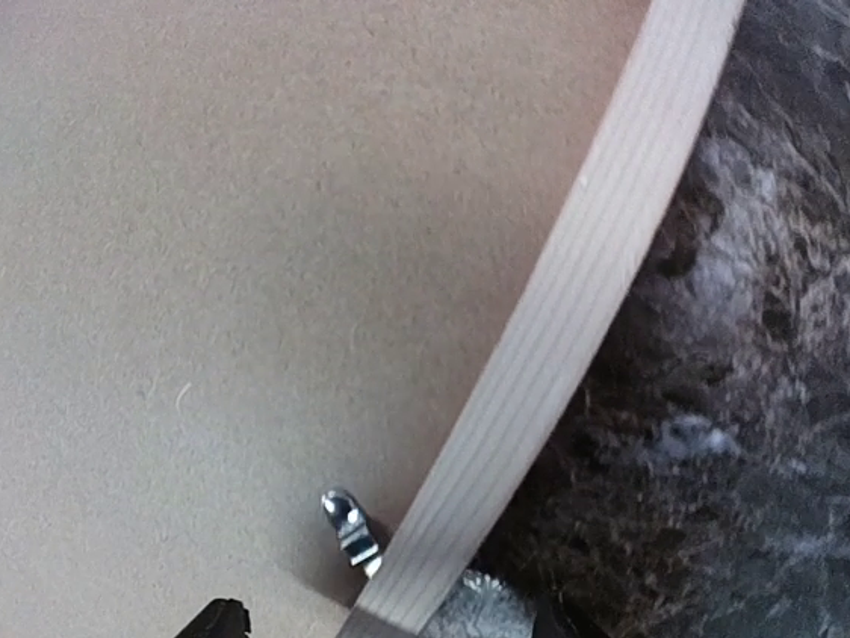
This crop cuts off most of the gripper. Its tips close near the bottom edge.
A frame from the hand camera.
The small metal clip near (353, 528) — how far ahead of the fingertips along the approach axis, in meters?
Close to 0.023 m.
